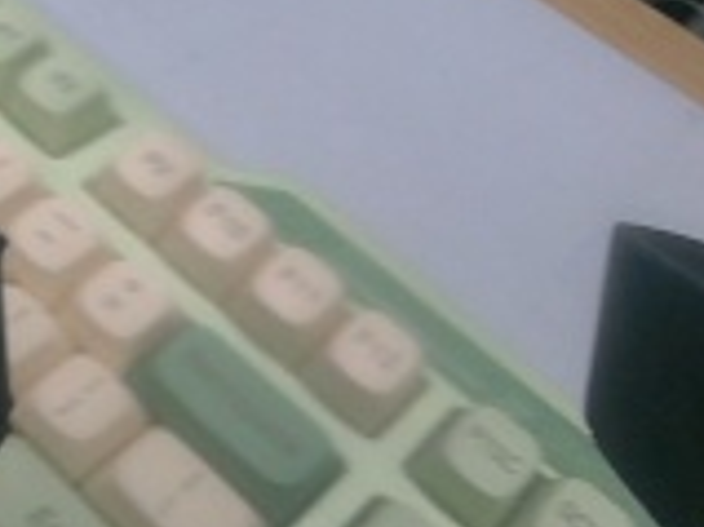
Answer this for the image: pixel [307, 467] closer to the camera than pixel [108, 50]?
Yes
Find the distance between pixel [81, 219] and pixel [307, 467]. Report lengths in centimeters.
6.3 cm
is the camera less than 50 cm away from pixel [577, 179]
Yes
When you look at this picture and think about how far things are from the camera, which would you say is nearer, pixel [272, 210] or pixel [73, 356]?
Pixel [73, 356]
